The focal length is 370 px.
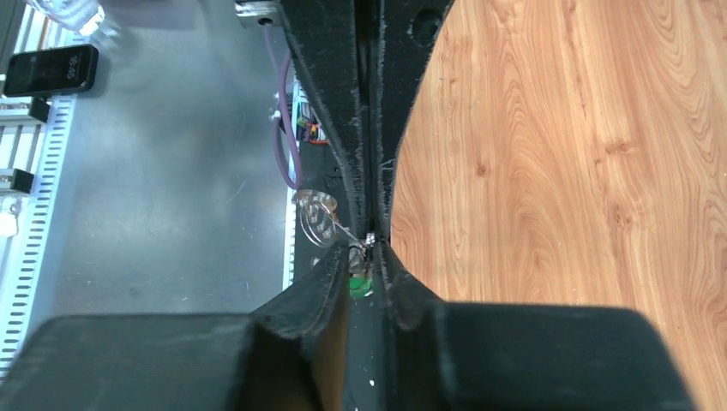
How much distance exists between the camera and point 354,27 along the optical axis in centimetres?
9.0

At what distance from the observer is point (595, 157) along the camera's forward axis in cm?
45.0

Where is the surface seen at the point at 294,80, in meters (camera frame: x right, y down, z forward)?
(-0.092, -0.174, 0.517)

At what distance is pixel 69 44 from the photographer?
574mm

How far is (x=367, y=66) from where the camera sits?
0.101 metres

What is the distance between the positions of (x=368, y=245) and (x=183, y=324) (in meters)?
0.106

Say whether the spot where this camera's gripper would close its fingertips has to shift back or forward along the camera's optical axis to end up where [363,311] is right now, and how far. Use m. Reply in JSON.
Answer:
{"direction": "forward", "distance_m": 0.283}

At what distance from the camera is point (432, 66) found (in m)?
0.504

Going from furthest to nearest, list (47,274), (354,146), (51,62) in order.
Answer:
(51,62)
(47,274)
(354,146)

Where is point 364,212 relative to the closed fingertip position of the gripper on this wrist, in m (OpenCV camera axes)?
(0.008, -0.015, -0.019)

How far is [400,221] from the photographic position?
457 mm

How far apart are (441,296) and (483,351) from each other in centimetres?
41.8

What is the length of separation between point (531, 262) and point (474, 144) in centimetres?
16.0

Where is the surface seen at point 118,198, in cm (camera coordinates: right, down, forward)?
(-33.1, -0.7, 50.1)

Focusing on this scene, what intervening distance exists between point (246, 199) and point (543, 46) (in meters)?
0.447

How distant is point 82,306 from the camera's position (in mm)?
469

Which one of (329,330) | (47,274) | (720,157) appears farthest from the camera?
(47,274)

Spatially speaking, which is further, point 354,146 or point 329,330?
point 354,146

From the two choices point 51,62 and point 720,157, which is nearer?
point 720,157

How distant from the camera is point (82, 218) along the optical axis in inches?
19.67

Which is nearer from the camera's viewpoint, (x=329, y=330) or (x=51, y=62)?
(x=329, y=330)

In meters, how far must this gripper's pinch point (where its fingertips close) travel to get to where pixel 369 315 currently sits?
0.304

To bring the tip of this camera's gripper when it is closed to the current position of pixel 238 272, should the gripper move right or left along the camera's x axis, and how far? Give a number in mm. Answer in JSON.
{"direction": "left", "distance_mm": 145}

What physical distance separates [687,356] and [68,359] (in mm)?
537

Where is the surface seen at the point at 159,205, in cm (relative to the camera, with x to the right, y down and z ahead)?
(-27.0, 0.4, 49.2)

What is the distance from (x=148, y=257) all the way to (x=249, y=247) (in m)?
0.137

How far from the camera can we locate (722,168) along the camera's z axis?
431 millimetres
